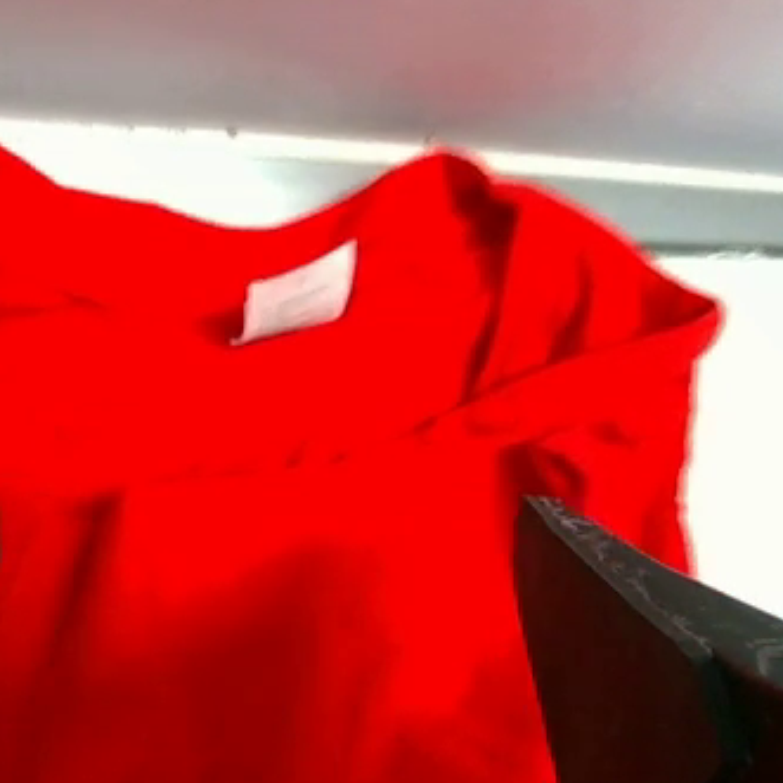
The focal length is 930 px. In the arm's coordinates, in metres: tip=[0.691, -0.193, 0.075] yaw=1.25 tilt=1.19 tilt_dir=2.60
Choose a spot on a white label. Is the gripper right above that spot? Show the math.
White label: pixel (308, 296)
Spot straight below the gripper: (148, 543)
Error right in the picture ≈ 0.038 m
Error up in the picture ≈ 0.060 m
Picture right, in the arm's axes = (cos(yaw), sin(yaw)) = (cos(1.25), sin(1.25)) = (0.315, 0.949)
Picture up, in the arm's axes = (-sin(yaw), cos(yaw)) = (-0.949, 0.315)
Move = error right * picture right + error up * picture up = 0.038 * (0.315, 0.949) + 0.060 * (-0.949, 0.315) = (-0.045, 0.055) m
New position = tip + move = (0.691, -0.193) + (-0.045, 0.055) = (0.646, -0.138) m
Distance to move = sqrt((-0.045)^2 + 0.055^2) = 0.071 m
Lined up (within 0.02 m)? 0.071 >= 0.02, so no
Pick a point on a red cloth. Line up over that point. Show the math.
Red cloth: pixel (249, 746)
Spot straight below the gripper: (148, 543)
Error right in the picture ≈ 0.022 m
Error up in the picture ≈ -0.040 m
Picture right, in the arm's axes = (cos(yaw), sin(yaw)) = (cos(1.25), sin(1.25)) = (0.315, 0.949)
Picture up, in the arm's axes = (-sin(yaw), cos(yaw)) = (-0.949, 0.315)
Move = error right * picture right + error up * picture up = 0.022 * (0.315, 0.949) + (-0.040) * (-0.949, 0.315) = (0.045, 0.008) m
New position = tip + move = (0.691, -0.193) + (0.045, 0.008) = (0.736, -0.185) m
Distance to move = sqrt(0.045^2 + 0.008^2) = 0.046 m
Already lined up (within 0.02 m)? 0.046 >= 0.02, so no
